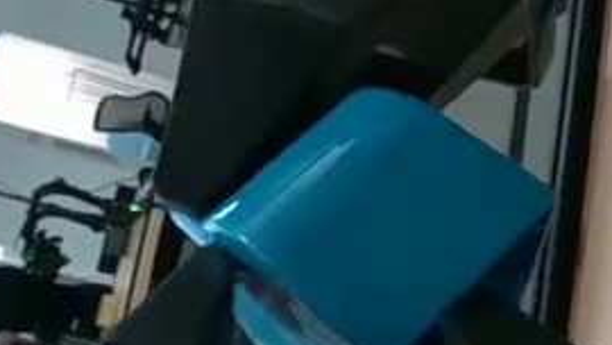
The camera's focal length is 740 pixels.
(1) Which has the larger distance to the camera, the spot at (581, 135) or the spot at (474, 187)?
Solution: the spot at (581, 135)
(2) In this photo, does the spot at (370, 160) lie less than 0.8 ft from the point the shot was taken from?
Solution: yep
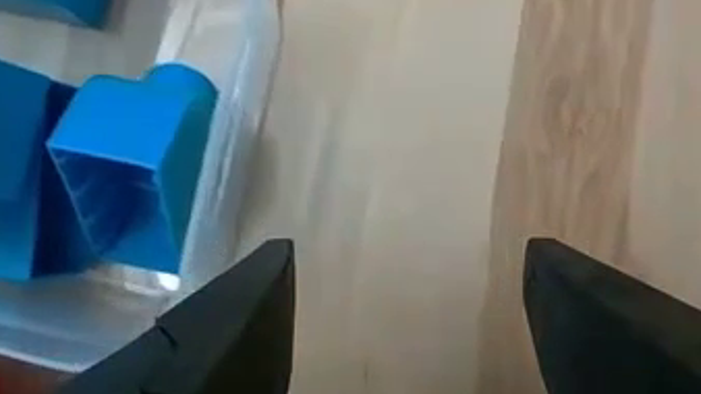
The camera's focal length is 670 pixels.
(3) Which has the larger distance to the camera, the spot at (193, 206) or the spot at (407, 36)?
Solution: the spot at (407, 36)
(4) In this photo, does the spot at (366, 30) lie less than 2 ft from the point the shot was taken from?
Solution: yep
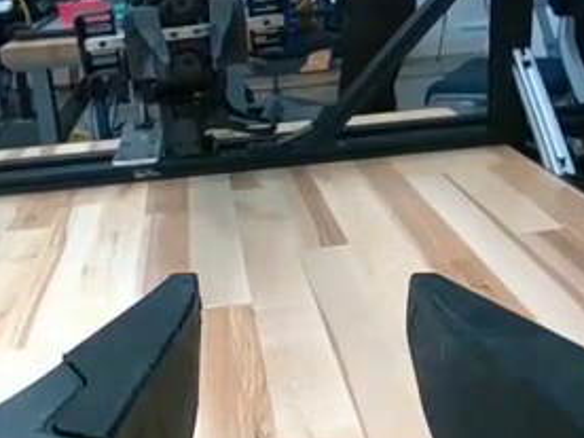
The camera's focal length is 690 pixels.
(5) Which has the larger distance to the camera, the spot at (447, 390) or the spot at (5, 426)?
Solution: the spot at (447, 390)
(6) In this photo, does the spot at (343, 240) lie less than 1 ft from the point the shot was taken from?
Solution: nope
